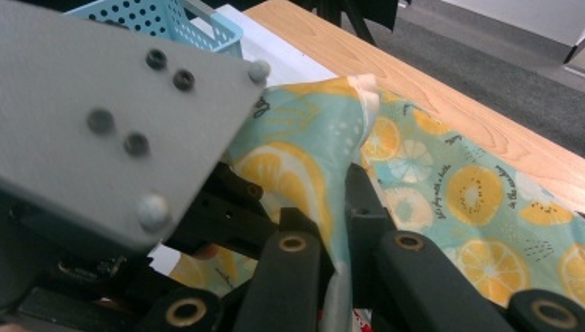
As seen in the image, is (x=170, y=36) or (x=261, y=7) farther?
(x=261, y=7)

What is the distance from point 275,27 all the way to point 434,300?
0.53 meters

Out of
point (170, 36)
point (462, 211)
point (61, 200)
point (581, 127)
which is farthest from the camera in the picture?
point (581, 127)

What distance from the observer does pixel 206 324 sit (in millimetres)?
64

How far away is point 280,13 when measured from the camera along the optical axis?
1.843 ft

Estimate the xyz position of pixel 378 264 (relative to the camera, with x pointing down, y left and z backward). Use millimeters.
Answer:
(25, -22, -87)

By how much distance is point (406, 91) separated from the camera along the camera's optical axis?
412 millimetres

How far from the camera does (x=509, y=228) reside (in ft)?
0.79

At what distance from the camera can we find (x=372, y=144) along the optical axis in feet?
1.09

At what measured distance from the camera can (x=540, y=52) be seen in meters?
1.38

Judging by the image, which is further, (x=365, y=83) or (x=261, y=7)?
(x=261, y=7)

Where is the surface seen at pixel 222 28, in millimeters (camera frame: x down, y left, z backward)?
(-144, 74, -358)

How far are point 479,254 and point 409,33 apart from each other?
1547mm

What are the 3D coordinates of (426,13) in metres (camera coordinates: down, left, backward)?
(-0.754, -0.662, -1.658)

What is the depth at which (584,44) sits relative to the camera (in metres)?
1.35

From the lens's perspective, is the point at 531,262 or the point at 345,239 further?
the point at 531,262

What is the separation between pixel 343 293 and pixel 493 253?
0.21m

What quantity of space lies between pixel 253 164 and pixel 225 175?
12 mm

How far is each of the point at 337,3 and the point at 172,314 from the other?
1.55m

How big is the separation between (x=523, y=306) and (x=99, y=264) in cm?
9.3

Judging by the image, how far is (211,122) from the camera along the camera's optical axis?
70mm

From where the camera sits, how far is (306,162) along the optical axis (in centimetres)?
11.2

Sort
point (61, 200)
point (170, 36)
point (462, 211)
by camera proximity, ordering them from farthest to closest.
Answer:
point (170, 36), point (462, 211), point (61, 200)
